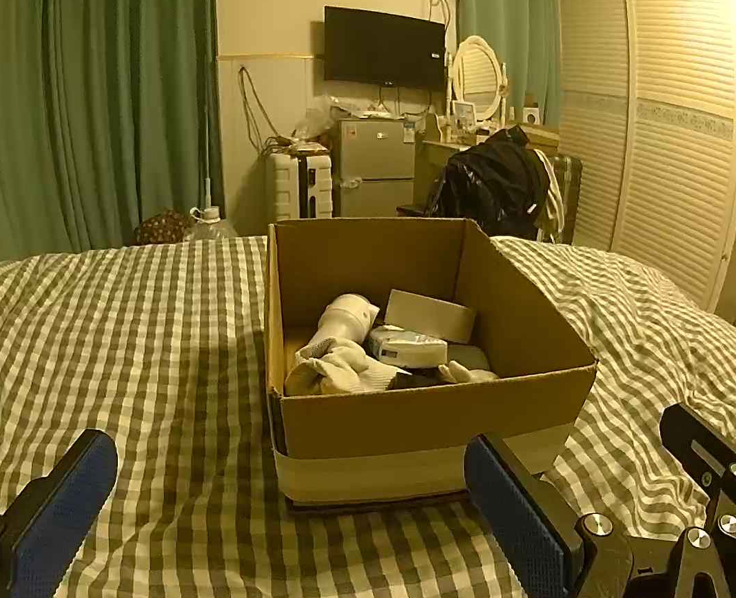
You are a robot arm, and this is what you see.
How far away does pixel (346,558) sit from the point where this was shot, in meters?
0.2
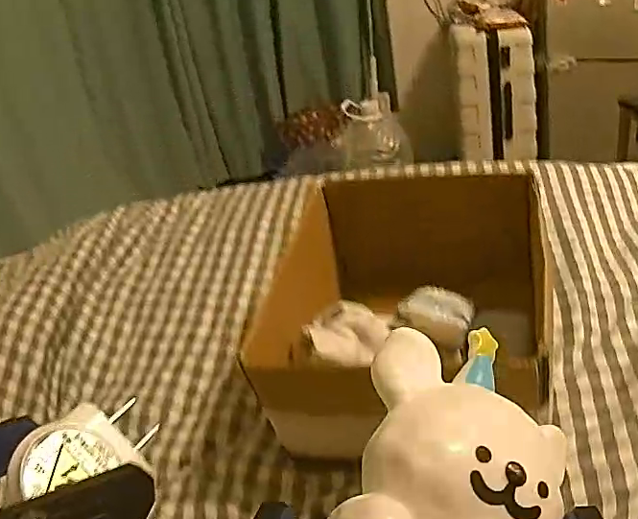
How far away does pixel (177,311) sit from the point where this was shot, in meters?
0.6
